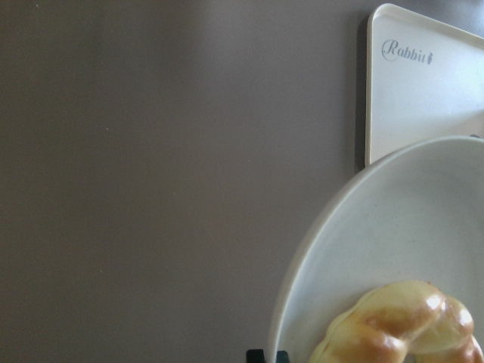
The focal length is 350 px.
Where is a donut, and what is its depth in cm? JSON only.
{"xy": [401, 319], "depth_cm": 17.1}
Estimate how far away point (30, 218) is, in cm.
26.9
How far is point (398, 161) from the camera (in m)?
0.190
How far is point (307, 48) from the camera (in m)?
0.386
